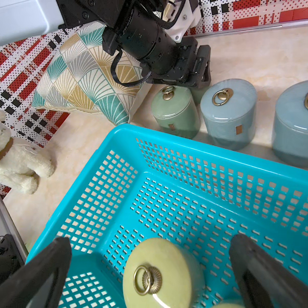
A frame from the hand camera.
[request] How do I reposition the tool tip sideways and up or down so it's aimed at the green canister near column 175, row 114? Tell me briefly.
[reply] 0.05 meters to the right and 0.01 meters up.
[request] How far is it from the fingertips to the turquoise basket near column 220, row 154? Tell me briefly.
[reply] Around 0.15 meters to the turquoise basket near column 220, row 154.
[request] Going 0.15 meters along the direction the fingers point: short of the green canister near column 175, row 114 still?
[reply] yep
